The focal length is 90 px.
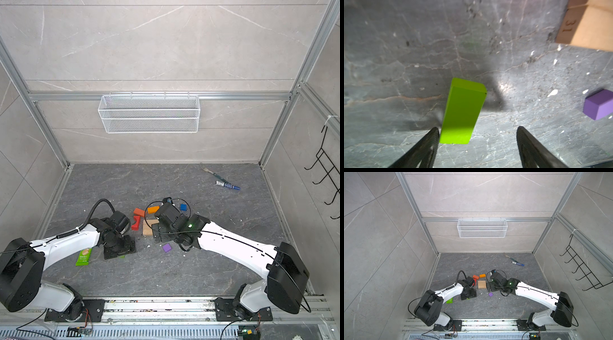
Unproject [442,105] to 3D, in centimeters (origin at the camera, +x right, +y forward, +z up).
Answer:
(-3.5, 9.1, -2.4)

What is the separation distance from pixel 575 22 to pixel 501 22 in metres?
0.056

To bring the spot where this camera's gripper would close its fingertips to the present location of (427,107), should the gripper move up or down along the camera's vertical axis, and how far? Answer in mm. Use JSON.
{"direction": "up", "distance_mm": 26}

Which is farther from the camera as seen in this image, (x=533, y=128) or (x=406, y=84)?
(x=533, y=128)

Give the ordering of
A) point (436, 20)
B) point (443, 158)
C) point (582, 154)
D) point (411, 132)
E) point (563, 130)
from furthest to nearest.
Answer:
point (582, 154), point (563, 130), point (443, 158), point (411, 132), point (436, 20)

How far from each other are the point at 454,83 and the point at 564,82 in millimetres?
124

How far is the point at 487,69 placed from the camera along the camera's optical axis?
8.5 cm

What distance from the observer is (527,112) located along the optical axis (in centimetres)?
11.9

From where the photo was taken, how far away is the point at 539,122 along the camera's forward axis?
13.1 centimetres

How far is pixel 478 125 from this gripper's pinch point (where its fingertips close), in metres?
0.017

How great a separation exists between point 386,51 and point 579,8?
0.142 m

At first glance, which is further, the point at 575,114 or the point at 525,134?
the point at 575,114

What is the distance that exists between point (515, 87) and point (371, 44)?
12.0 cm

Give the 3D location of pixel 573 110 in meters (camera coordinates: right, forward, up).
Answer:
(0.138, 0.136, -0.043)

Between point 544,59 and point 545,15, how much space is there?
3.6cm

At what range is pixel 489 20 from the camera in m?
0.070

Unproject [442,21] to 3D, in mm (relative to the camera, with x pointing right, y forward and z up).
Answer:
(-25, 65, 37)

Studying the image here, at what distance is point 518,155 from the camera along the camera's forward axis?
0.515ft

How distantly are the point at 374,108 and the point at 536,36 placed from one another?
15.1cm

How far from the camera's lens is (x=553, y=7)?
0.075 meters

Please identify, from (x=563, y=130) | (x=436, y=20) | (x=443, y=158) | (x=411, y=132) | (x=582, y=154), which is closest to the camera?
(x=436, y=20)

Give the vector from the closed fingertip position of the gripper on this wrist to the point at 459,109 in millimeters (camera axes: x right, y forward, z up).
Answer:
(-15, -15, 28)

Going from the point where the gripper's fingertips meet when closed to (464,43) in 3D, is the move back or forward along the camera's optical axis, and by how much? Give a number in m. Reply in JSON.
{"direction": "back", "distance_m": 0.021}

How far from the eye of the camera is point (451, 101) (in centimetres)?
7.5

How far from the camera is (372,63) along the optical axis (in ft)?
0.219

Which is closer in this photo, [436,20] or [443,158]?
[436,20]

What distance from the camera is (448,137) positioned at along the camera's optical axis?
9.2 centimetres
